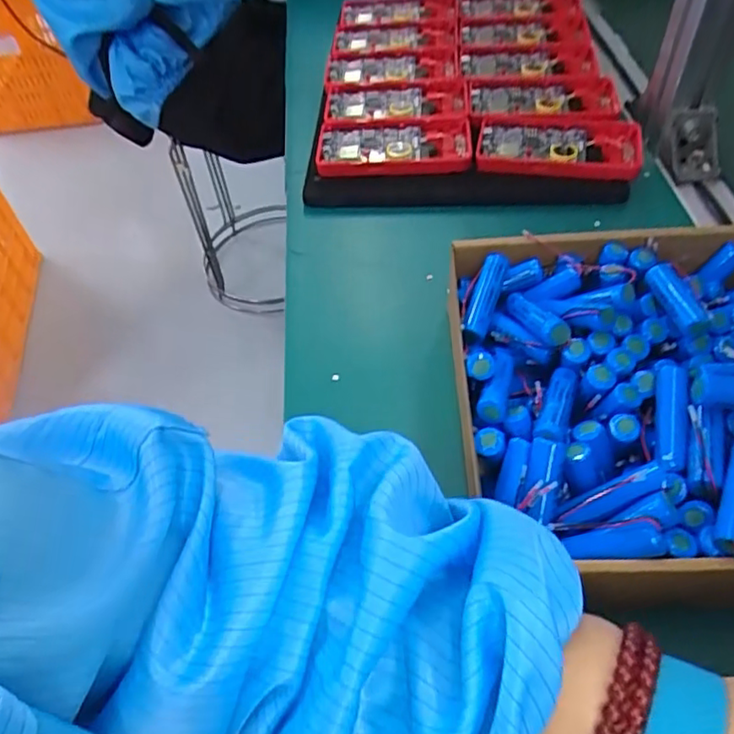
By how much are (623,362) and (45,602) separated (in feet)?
0.879

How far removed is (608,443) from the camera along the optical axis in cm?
29.1

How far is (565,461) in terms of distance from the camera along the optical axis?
0.934 ft

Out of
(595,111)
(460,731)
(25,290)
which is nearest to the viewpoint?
(460,731)

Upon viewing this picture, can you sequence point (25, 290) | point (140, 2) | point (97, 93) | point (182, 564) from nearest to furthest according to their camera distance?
point (182, 564) < point (140, 2) < point (97, 93) < point (25, 290)

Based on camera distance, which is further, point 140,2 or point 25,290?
point 25,290

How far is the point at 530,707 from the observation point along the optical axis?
175mm

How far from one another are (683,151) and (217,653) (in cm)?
48.9

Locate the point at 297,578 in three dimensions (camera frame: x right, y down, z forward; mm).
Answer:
(-24, 73, 214)

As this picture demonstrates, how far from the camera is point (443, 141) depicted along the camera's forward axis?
0.501 metres

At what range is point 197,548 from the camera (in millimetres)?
216

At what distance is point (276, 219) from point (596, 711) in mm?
1477

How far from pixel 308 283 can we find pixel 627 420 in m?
0.293

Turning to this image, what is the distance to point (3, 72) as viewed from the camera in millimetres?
1770

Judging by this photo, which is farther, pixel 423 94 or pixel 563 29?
pixel 563 29

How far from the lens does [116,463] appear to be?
0.795ft

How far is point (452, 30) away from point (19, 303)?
113.6cm

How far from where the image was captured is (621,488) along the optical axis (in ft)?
0.894

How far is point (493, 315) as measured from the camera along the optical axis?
0.348 meters

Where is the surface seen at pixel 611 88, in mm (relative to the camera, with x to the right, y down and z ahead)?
(213, -243, 540)

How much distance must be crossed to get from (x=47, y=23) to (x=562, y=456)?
1.038m

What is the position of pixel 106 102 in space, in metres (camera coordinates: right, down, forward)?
(-0.429, -0.436, 1.021)
